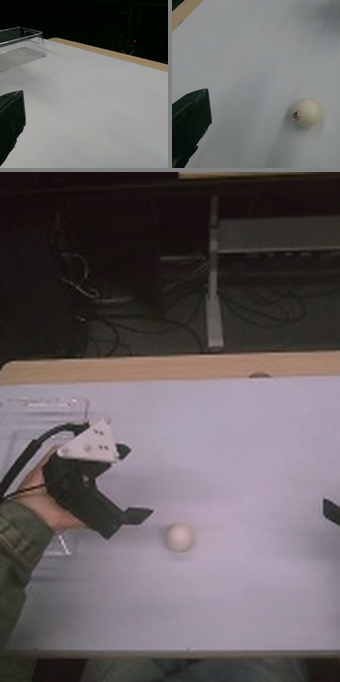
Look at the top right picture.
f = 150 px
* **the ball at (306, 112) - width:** 4.0 centimetres.
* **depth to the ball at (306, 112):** 19.8 centimetres.
